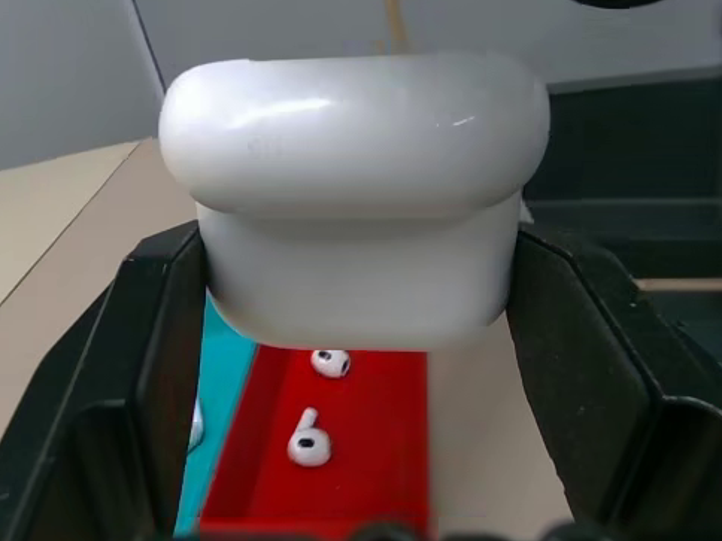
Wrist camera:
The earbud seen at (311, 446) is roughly 0.6 inches across.
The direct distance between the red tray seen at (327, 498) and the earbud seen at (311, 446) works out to 0.9 inches.
